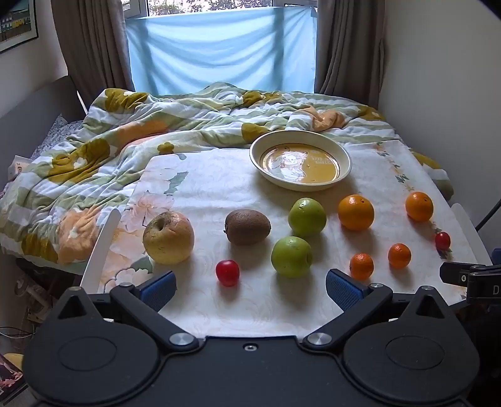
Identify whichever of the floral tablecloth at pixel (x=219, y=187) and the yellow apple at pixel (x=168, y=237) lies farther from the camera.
the floral tablecloth
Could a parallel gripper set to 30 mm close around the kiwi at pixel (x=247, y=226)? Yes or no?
no
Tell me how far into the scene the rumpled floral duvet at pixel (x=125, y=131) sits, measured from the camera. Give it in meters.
0.844 m
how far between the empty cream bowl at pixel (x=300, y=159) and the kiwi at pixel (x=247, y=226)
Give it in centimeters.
22.2 cm
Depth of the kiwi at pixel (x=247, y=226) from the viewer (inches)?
12.0 in
